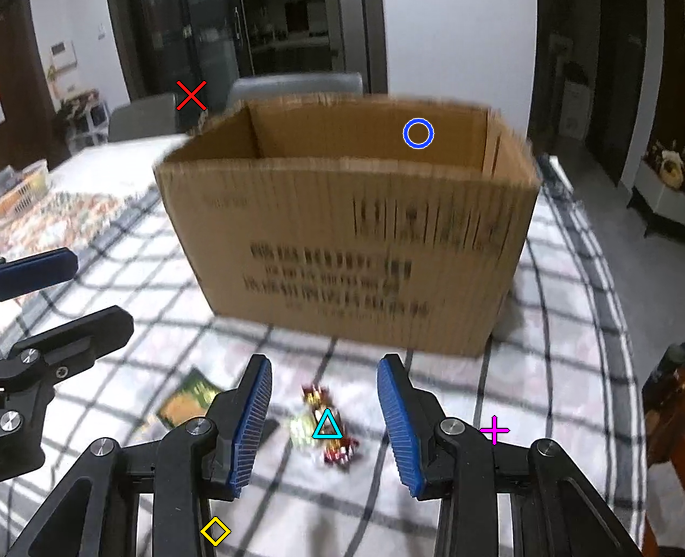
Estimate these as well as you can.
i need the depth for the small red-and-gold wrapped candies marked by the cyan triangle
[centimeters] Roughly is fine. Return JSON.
{"answer_cm": 20}
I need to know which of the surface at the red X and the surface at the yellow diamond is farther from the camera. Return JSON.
{"answer": "surface at the red X"}
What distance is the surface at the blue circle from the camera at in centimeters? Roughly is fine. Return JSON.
{"answer_cm": 27}
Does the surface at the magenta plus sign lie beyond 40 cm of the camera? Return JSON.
{"answer": false}
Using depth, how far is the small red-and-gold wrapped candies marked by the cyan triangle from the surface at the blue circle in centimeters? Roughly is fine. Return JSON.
{"answer_cm": 24}
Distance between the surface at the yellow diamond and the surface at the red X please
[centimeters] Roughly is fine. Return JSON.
{"answer_cm": 206}
